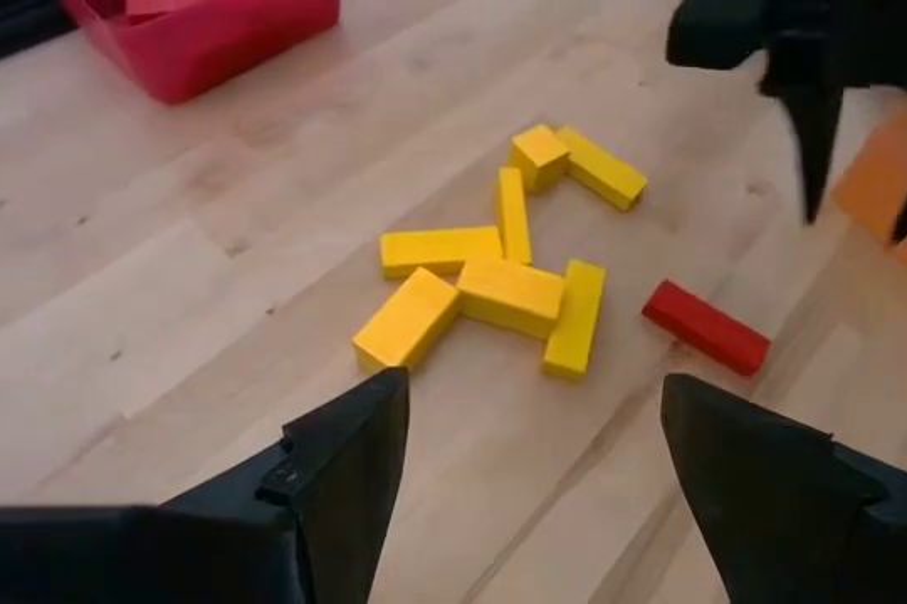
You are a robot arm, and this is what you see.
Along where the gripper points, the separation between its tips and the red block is 212 millimetres.
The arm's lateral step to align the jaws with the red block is 126 millimetres right.
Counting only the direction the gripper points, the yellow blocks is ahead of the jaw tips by 203 millimetres.
